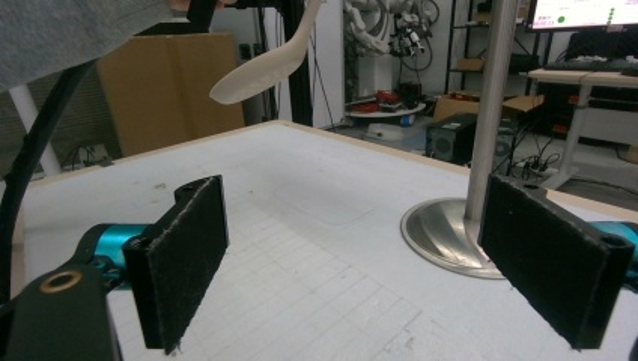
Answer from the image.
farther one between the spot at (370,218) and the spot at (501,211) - the spot at (370,218)
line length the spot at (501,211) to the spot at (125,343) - 0.278m
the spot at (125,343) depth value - 0.245m
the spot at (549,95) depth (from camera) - 2.413m
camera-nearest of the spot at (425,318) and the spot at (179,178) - the spot at (425,318)
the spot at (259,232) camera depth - 0.374m
